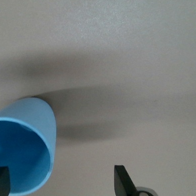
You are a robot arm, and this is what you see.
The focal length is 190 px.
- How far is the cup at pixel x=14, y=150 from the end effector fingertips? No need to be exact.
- 98 millimeters.
